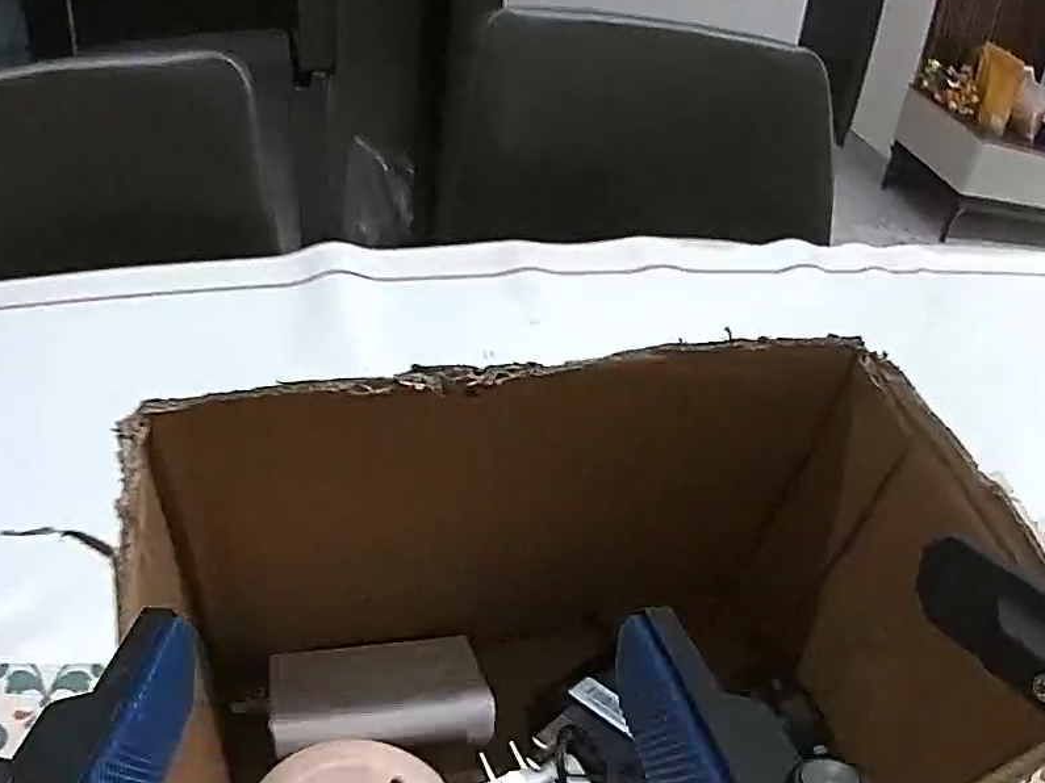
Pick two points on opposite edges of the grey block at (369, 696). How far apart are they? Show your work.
True size ≈ 7.8 cm
Edges: (267, 702), (490, 690)
Apparent size = √((490 - 267)² + (702 - 690)²) = 223 px
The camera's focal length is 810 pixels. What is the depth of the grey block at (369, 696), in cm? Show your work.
Depth = focal length × true size / apparent size = 810 × 7.8 / 223 = 28.3 cm
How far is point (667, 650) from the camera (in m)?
0.102
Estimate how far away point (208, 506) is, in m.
0.226
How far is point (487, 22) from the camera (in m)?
0.652
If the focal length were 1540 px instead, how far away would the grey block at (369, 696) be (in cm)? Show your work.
Depth = focal length × true size / apparent size = 1540 × 7.8 / 223 = 53.9 cm
